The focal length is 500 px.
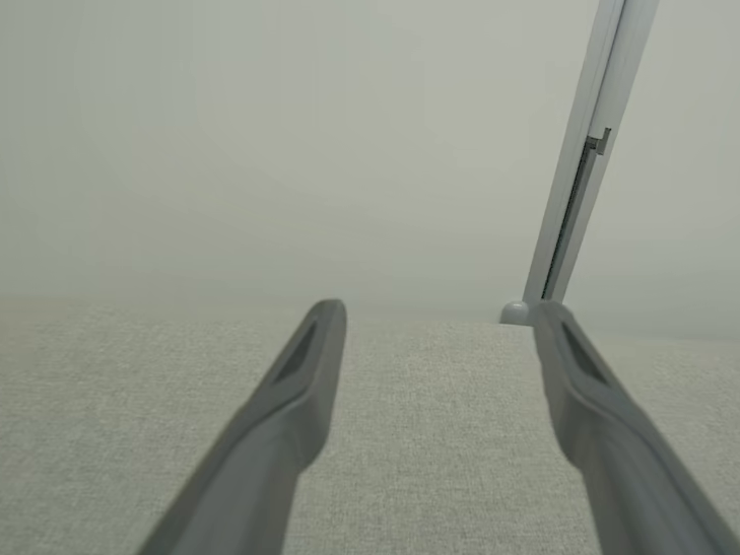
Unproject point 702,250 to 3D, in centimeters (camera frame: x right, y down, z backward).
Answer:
(48.6, -4.1, -65.3)

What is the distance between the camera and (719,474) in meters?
0.257

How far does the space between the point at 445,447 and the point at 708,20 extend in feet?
1.971

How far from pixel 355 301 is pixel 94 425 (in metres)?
0.452

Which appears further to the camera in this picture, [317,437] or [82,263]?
[82,263]

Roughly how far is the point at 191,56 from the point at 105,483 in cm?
49.6

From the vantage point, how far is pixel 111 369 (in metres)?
0.333

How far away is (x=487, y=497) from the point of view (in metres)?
0.243

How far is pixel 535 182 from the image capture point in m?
0.626

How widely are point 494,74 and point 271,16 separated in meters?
0.260

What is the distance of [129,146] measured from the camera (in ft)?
2.124

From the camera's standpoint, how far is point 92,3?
57.9cm

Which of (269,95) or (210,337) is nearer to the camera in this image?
(210,337)

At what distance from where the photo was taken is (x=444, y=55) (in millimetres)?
570

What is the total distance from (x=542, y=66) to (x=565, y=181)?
15.0cm

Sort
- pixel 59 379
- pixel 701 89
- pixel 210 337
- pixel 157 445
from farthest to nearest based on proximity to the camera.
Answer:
1. pixel 701 89
2. pixel 210 337
3. pixel 59 379
4. pixel 157 445

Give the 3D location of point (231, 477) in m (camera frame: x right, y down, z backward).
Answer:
(-0.018, 0.026, -0.069)

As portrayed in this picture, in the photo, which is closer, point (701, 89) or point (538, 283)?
point (701, 89)

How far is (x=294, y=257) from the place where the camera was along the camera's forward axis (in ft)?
2.284

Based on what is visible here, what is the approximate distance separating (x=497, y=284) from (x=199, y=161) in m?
0.421

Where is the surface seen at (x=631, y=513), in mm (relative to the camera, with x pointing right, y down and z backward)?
(33, 30, -58)

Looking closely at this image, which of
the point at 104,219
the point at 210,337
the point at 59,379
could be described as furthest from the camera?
the point at 104,219

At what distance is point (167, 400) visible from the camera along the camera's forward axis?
30.8 centimetres
